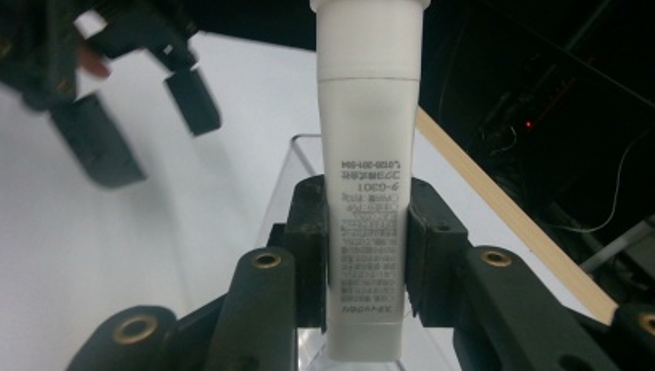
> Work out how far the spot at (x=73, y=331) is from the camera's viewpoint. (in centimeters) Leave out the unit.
17
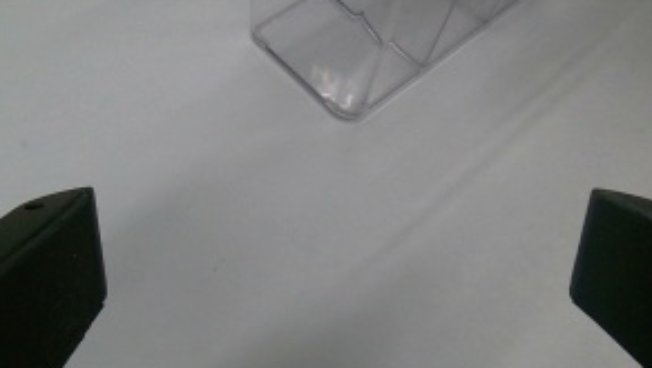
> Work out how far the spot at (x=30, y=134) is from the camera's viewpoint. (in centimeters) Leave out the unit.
16
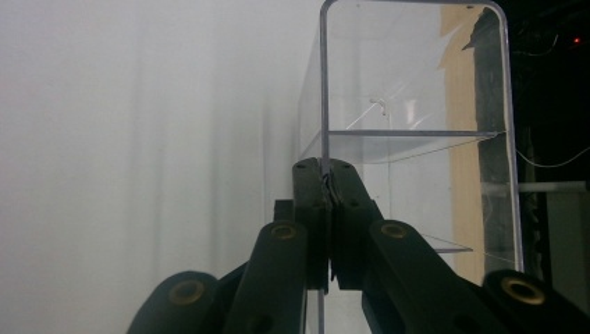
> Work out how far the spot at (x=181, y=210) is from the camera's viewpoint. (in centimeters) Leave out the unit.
18
